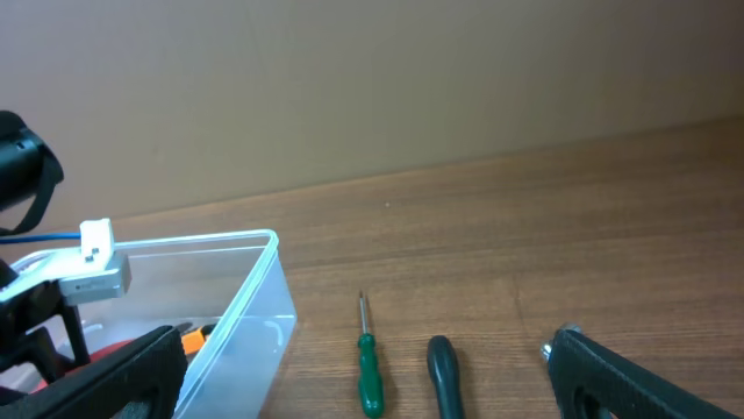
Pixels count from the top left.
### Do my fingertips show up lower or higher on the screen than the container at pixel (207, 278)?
lower

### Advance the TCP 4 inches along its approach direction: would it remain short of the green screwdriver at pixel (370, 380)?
yes

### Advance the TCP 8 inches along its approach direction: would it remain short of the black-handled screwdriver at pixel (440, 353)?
no

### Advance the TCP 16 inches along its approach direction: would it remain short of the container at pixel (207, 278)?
no

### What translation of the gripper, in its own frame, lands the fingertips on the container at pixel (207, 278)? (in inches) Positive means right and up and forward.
-6.4, -5.8, 9.3

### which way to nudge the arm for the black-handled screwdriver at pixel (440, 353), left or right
right

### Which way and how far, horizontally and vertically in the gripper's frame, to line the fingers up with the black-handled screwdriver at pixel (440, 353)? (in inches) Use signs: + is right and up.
2.1, -5.8

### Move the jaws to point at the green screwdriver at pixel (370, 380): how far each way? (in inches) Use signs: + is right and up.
0.0, -6.4

